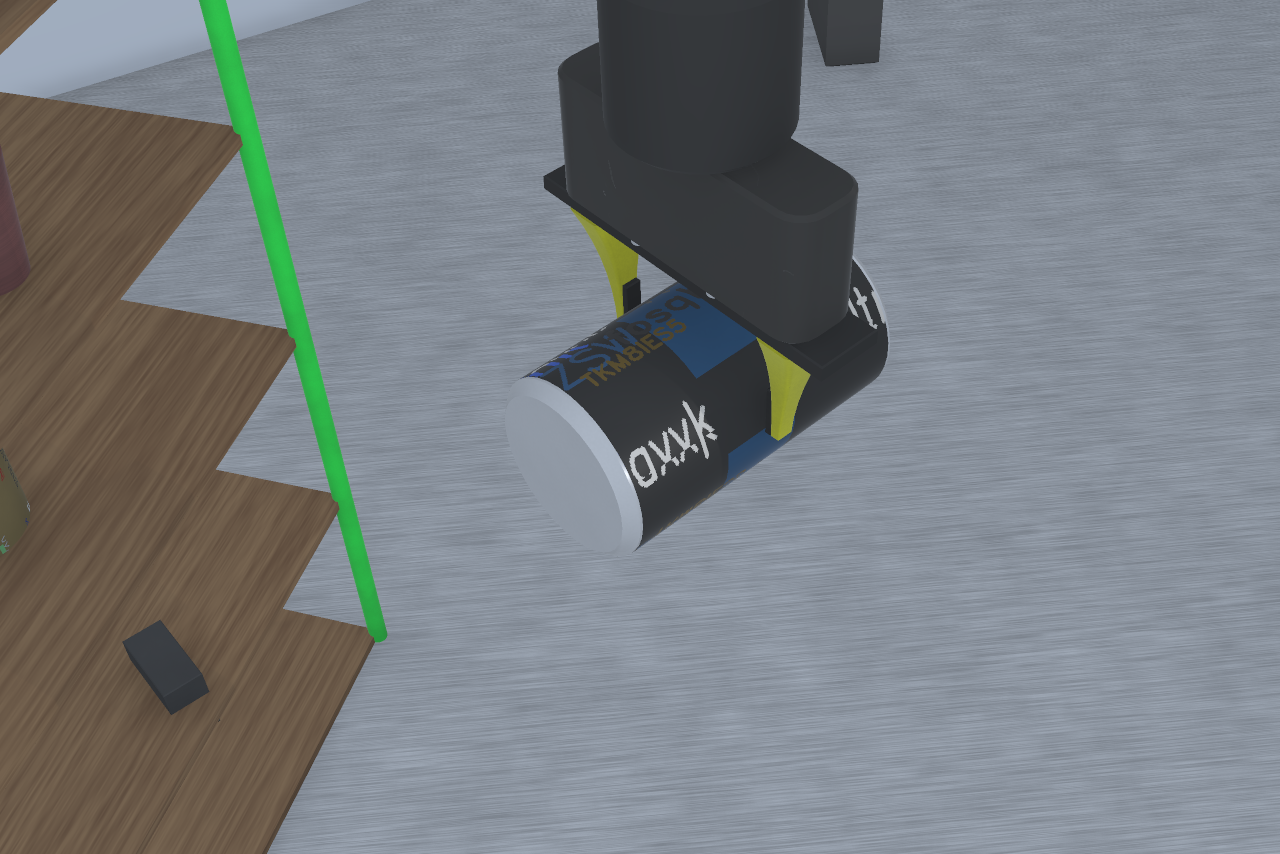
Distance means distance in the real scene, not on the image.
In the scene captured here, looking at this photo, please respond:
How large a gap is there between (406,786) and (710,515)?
1.383 feet

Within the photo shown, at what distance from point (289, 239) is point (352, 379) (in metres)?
0.283

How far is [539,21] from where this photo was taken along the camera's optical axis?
7.648ft

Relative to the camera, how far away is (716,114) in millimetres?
423

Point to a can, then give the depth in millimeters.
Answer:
(662, 414), 488 millimeters

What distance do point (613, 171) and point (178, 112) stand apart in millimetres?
1870

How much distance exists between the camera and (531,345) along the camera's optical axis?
1832mm

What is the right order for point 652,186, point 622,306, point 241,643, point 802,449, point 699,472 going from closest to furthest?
point 652,186
point 699,472
point 622,306
point 241,643
point 802,449

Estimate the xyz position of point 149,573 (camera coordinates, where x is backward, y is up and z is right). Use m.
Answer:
(-1.348, -0.124, -0.416)

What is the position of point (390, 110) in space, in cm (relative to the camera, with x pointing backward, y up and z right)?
(-218.4, 43.5, -34.3)

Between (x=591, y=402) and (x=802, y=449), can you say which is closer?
(x=591, y=402)

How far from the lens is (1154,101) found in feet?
6.957

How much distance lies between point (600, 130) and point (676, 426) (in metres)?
0.093

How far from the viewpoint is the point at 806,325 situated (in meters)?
0.454

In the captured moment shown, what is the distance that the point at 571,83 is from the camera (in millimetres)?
474

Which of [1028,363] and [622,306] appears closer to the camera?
[622,306]

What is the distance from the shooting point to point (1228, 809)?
4.502ft

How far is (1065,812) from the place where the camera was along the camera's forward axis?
1377 mm
